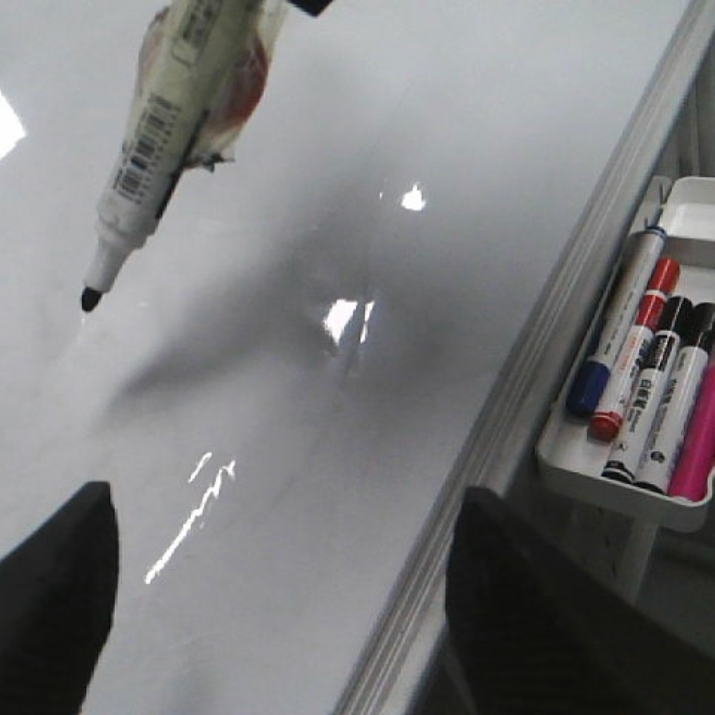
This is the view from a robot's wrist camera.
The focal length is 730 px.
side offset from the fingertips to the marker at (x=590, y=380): right by 18 centimeters
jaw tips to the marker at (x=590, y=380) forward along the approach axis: 30 centimeters
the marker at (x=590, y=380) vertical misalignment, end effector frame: down by 11 centimeters
